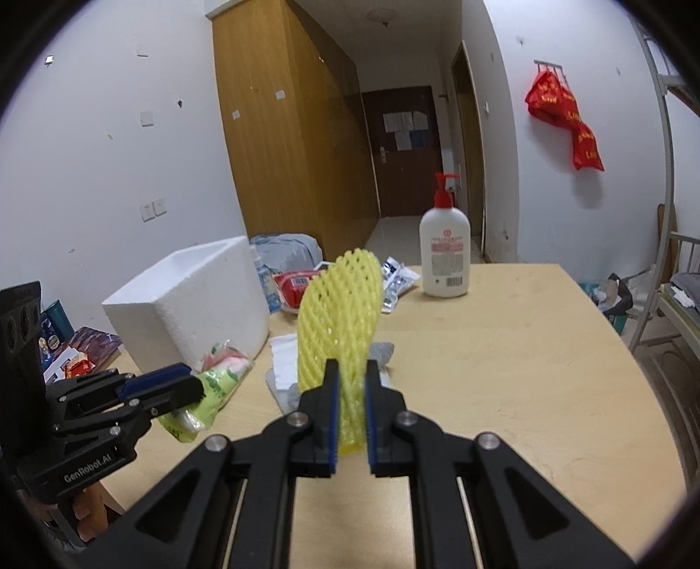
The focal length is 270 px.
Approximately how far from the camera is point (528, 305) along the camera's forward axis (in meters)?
0.365

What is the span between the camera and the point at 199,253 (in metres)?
0.367

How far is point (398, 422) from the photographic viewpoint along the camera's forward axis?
7.7 centimetres

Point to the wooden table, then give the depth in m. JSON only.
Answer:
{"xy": [525, 372], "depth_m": 0.258}

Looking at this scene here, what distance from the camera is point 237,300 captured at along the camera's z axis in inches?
13.00

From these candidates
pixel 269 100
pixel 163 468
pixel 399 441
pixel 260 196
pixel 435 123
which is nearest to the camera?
pixel 399 441

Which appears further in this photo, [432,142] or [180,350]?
[432,142]

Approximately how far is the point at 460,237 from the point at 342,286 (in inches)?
11.91

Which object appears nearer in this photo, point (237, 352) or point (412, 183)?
point (237, 352)

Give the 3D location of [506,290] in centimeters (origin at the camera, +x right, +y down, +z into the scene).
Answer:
(27.3, -1.3, 41.5)

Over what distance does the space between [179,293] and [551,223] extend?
1.755 meters

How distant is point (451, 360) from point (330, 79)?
2691 mm

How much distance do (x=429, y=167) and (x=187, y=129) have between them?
3328 mm

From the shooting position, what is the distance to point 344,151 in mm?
2333

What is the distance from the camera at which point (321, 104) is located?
173.0 centimetres

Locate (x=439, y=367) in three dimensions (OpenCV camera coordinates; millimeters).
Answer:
(105, 83, 300)

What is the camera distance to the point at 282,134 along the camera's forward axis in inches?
57.24

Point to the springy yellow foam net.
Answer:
(340, 314)

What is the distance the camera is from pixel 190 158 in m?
1.246
